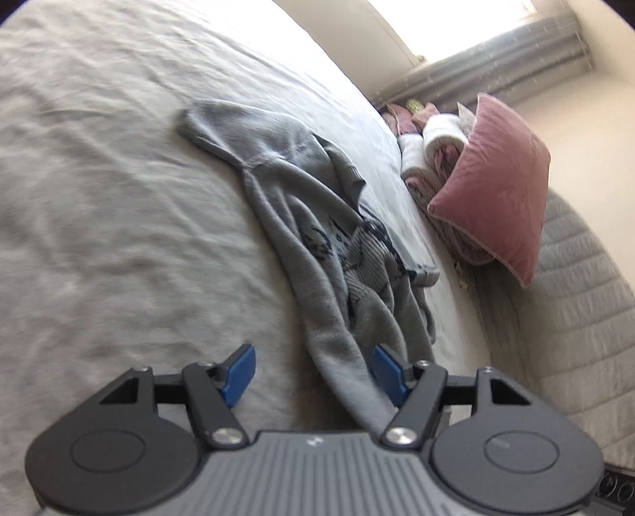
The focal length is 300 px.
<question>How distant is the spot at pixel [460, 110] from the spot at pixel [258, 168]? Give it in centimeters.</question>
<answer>118.6 centimeters or so.</answer>
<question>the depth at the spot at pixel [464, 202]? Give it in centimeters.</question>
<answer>Roughly 71.5 centimeters from the viewpoint.</answer>
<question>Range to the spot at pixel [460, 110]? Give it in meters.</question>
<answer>Close to 0.991 meters.</answer>
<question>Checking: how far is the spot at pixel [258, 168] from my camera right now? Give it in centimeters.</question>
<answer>The depth is 22.8 centimeters.</answer>
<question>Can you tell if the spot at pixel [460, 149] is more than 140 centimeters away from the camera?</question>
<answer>No.</answer>
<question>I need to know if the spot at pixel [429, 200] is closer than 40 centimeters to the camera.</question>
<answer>No.</answer>
